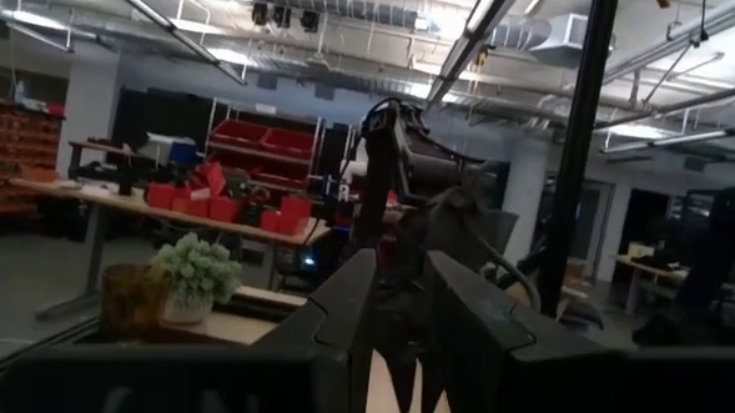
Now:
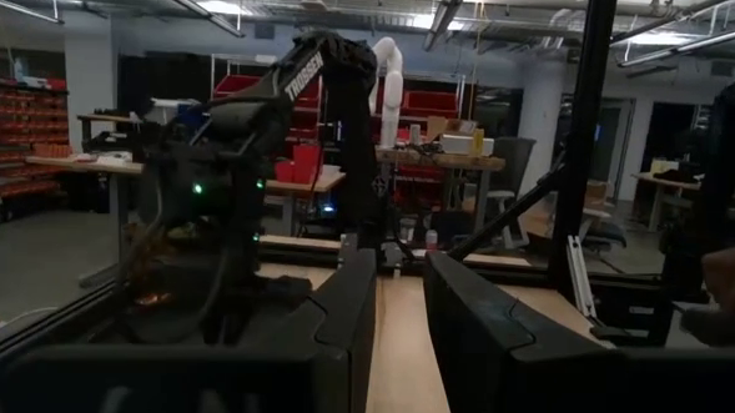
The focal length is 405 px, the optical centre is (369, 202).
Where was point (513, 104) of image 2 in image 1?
[500, 176]
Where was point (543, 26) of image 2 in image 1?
[531, 108]
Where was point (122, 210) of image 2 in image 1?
[98, 240]
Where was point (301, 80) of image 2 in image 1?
moved
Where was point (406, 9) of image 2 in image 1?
[404, 77]
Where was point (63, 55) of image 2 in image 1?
[66, 82]
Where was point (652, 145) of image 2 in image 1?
[628, 229]
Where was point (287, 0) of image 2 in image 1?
[293, 57]
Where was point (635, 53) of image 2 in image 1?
[615, 141]
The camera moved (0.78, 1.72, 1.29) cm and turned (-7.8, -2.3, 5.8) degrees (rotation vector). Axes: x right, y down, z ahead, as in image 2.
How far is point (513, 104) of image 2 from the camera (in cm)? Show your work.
In image 1: (500, 176)
Lens distortion: small
With the camera's turn undone = (500, 176) rotated by (7.8, 2.3, -5.8) degrees = (515, 105)
Parallax in x = 515 - 513 = 2 px, too small to triangulate
Estimated depth ~ 514.9 cm
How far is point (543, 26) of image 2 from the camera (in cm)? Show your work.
In image 1: (531, 108)
Lens distortion: small
With the camera's turn undone = (531, 108) rotated by (7.8, 2.3, -5.8) degrees = (544, 27)
Parallax in x = 544 - 543 = 1 px, too small to triangulate
Estimated depth ~ 478.9 cm
